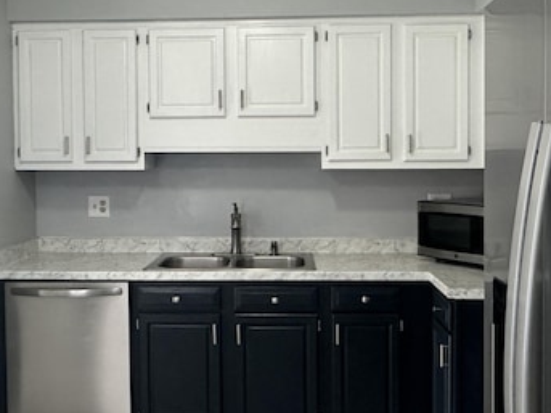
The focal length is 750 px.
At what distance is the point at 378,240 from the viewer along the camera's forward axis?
4.25 m

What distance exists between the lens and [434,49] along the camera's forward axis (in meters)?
3.82

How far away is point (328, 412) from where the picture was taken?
3710 mm

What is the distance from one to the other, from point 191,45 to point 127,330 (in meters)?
1.47

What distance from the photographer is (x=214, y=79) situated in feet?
12.7

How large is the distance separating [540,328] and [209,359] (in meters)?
2.68

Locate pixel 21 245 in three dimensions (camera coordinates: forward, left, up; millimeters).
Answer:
(4046, 1376, -208)

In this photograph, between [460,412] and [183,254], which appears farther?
[183,254]

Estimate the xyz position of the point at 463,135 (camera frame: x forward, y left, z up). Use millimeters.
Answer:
(3848, -953, 361)

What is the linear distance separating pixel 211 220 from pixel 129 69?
0.98 metres

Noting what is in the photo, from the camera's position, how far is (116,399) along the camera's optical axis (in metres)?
3.70

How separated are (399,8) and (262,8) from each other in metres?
0.70

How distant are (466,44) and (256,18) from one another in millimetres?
1077

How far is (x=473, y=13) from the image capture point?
3815mm

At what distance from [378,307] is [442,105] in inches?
42.4

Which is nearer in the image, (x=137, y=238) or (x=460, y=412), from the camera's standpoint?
(x=460, y=412)

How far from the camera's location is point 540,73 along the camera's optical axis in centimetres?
122

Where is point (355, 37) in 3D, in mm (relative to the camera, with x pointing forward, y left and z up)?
(3835, -410, 864)

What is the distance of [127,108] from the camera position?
3885 millimetres

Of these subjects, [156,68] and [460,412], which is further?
[156,68]

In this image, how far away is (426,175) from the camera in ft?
13.8
